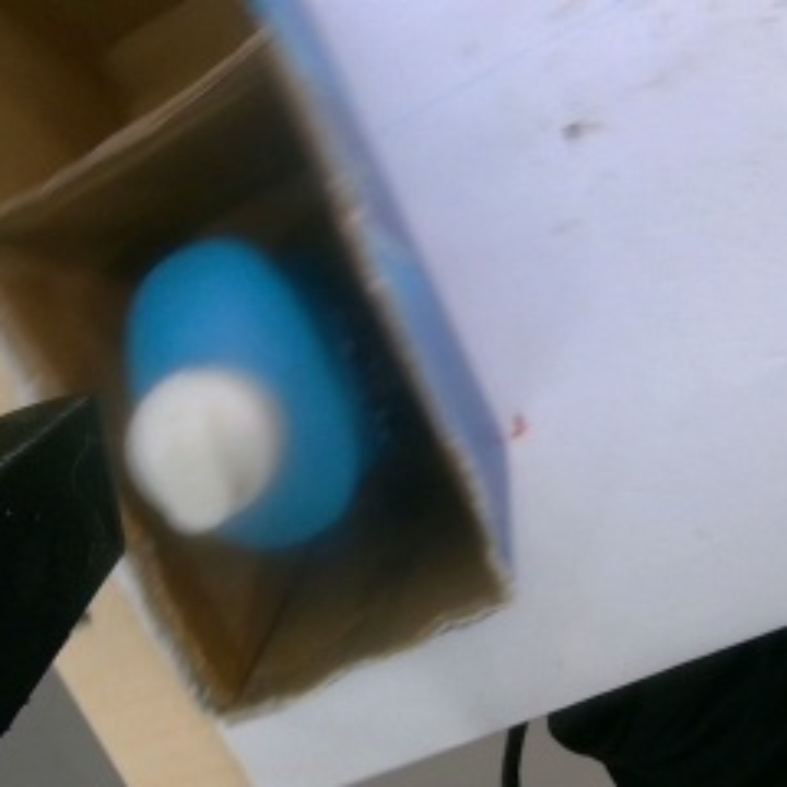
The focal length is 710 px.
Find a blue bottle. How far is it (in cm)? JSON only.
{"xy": [257, 437], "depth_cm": 15.2}
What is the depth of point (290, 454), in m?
0.166
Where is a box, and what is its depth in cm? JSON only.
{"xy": [136, 149], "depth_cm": 17.7}
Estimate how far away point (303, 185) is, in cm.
31.8
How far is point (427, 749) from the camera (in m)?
0.377
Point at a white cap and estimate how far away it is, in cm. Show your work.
Location: (201, 450)
Endpoints: (148, 499), (261, 385)
Span in the image = sqrt((261 - 148)**2 + (499 - 385)**2) = 161 px
Real span ~ 3.4 cm
Depth = focal length * real span / span in the image = 710 * 3.4 / 161 = 15.0 cm
